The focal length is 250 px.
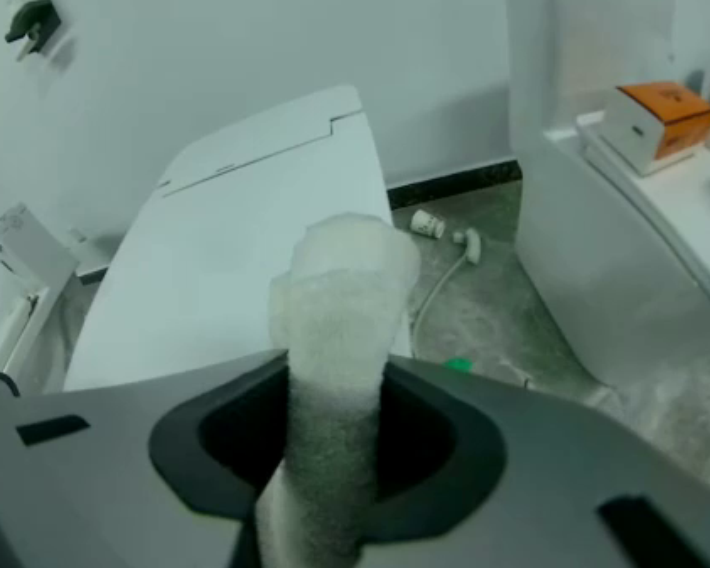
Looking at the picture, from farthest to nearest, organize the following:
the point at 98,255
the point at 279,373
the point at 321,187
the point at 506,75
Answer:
the point at 98,255, the point at 506,75, the point at 321,187, the point at 279,373

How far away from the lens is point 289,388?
0.331ft

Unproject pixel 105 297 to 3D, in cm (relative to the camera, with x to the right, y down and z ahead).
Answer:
(-30.9, 3.3, 23.9)

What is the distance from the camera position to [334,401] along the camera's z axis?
0.095m

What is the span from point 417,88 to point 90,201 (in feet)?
4.294

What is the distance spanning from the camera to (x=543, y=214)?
445mm

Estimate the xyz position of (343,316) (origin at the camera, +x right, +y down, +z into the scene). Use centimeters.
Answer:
(-0.4, 1.1, 9.2)

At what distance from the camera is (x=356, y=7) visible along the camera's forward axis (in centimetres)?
36.1

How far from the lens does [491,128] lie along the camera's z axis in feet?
2.096

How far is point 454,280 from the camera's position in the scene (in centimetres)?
67.3

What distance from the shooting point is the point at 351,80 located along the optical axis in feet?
1.660

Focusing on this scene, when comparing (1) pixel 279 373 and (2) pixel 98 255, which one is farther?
(2) pixel 98 255

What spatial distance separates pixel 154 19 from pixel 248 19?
0.834ft

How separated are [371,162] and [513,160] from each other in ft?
2.538

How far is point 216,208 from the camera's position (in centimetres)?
26.4

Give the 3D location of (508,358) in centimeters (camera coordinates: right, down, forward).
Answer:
(34.4, 17.6, 54.7)

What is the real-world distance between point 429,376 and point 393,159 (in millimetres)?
749

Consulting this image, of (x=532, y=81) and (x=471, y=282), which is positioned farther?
(x=471, y=282)

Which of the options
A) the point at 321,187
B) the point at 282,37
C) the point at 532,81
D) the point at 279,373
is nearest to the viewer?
the point at 279,373

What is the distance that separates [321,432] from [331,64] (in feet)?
2.265

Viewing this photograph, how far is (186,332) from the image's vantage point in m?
0.185

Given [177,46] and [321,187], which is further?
[177,46]

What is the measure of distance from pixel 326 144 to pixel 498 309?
561mm
